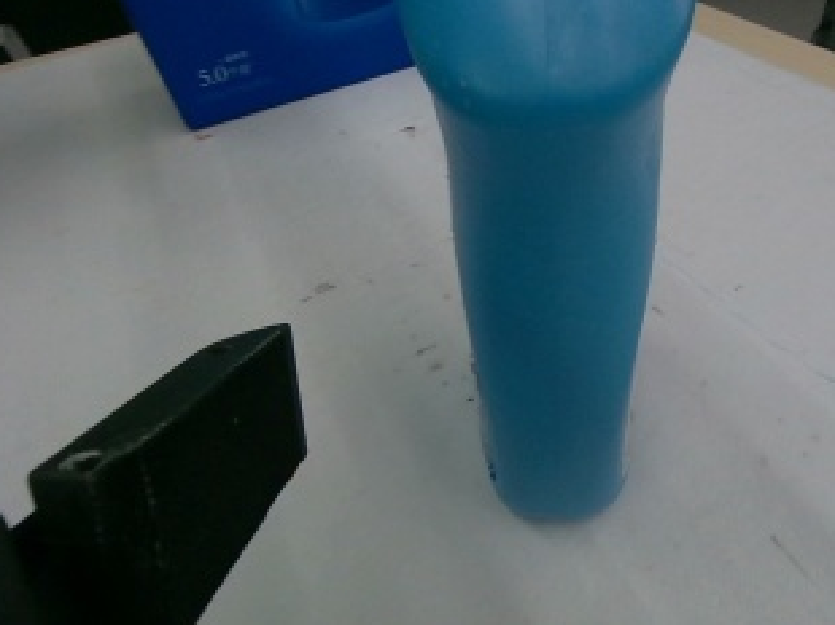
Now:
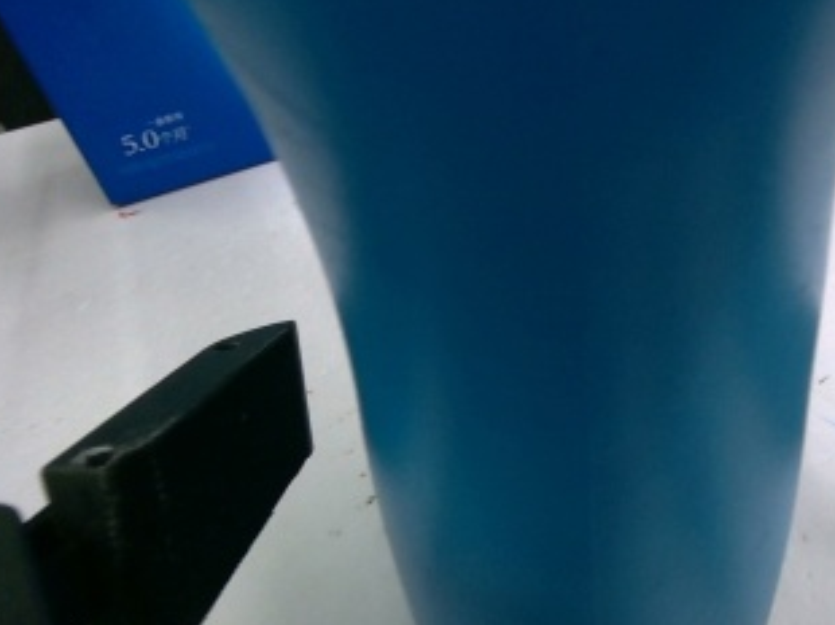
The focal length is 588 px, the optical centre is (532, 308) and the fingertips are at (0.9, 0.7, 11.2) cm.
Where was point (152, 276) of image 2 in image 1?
[235, 190]
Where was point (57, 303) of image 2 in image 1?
[165, 209]
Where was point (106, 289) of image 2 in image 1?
[200, 200]
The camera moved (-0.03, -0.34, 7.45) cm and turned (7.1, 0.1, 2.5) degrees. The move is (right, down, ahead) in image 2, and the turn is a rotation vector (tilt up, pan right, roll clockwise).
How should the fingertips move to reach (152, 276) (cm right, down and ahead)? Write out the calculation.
Same point in image 1: (235, 190)
Lens distortion: small
Corrected for the turn = (235, 190) rotated by (-7.1, -0.1, -2.5) degrees = (235, 277)
Parallax in x = 235 - 152 = 83 px
Pixels from centre = 235 - 532 = -297 px
Depth = (focal length × move right - pixels from centre × move ahead) / parallax = (588 × (-0.03) - (-297) × 7.45) / 83 = (-17.64 - (-2212.65)) / 83 = 2195.01 / 83 = 26.4 cm
Right of the camera ≈ -17.2 cm
Down from the camera ≈ -1.5 cm
Offset = (right, down, depth) - fingertips = (-17.2, -1.5, 26.4) - (0.9, 0.7, 11.2) = (-18.1, -2.2, 15.2) cm
Would closing now pinch that exact spot? no
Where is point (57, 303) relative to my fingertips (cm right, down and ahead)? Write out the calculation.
Same point in image 1: (165, 209)
Lens distortion: small
Corrected for the turn = (165, 209) rotated by (-7.1, -0.1, -2.5) degrees = (165, 299)
Parallax in x = 165 - 57 = 108 px
Pixels from centre = 165 - 532 = -367 px
Depth = (focal length × move right - pixels from centre × move ahead) / parallax = (588 × (-0.03) - (-367) × 7.45) / 108 = (-17.64 - (-2734.15)) / 108 = 2716.51 / 108 = 25.2 cm
Right of the camera ≈ -20.6 cm
Down from the camera ≈ -0.3 cm
Offset = (right, down, depth) - fingertips = (-20.6, -0.3, 25.2) - (0.9, 0.7, 11.2) = (-21.5, -1.0, 14.0) cm
Would closing now pinch that exact spot? no
